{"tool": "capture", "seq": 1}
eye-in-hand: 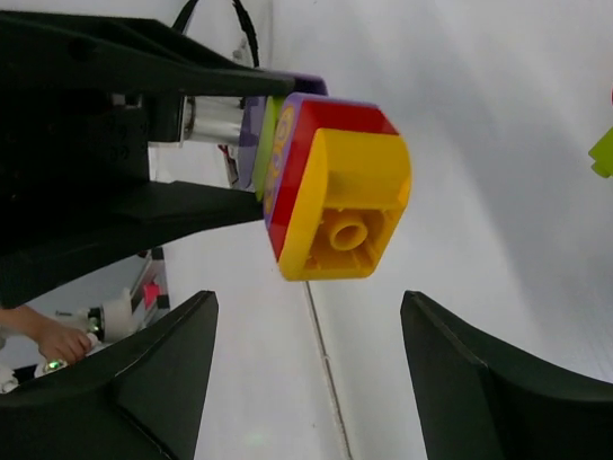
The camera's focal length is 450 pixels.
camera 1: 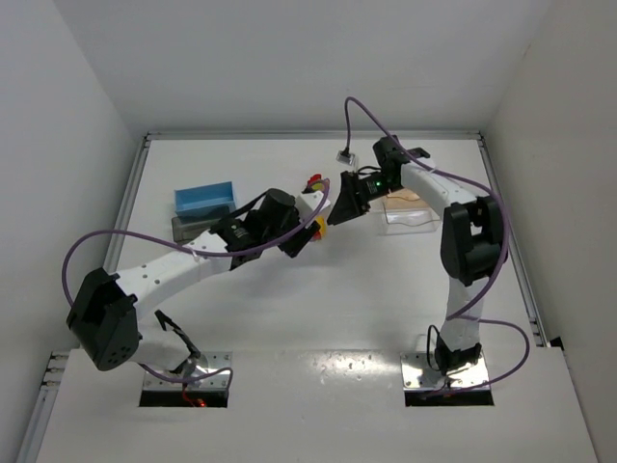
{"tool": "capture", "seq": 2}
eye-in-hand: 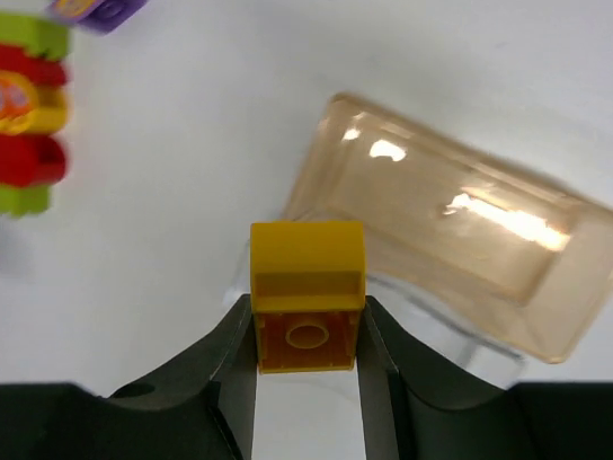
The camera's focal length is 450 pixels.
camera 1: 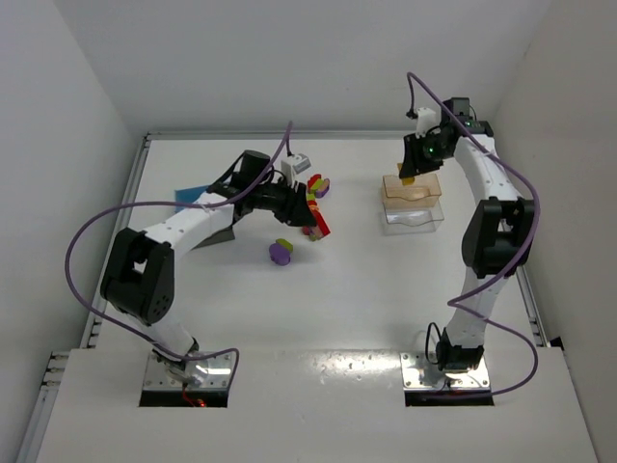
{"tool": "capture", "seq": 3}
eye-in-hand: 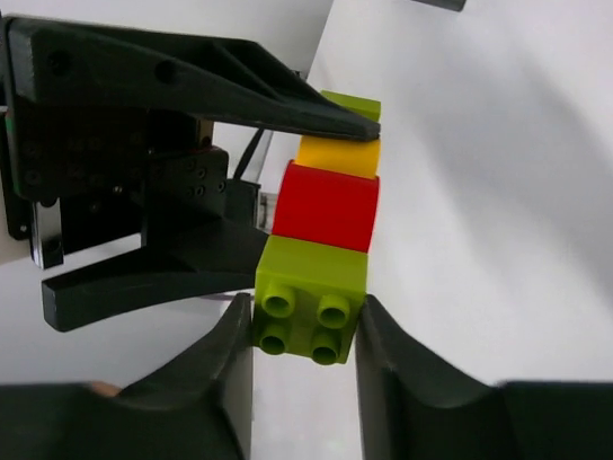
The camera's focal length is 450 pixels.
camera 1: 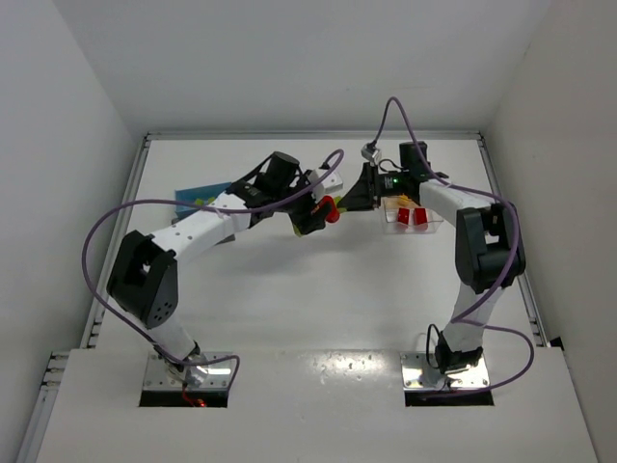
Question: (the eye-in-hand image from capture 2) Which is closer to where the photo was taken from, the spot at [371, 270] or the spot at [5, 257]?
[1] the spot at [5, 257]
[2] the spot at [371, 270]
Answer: 2

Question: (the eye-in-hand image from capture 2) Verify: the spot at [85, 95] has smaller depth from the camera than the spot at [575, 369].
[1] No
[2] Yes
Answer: 1

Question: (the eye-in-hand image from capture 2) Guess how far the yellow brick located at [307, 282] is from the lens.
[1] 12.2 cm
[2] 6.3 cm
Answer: 1

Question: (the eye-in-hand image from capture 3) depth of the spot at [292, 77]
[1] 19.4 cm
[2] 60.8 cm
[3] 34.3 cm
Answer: 1

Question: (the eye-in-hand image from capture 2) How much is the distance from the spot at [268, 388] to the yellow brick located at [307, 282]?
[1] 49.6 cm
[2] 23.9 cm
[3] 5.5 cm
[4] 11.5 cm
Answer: 2

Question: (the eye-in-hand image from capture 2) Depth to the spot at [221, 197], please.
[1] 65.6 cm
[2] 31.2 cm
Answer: 2

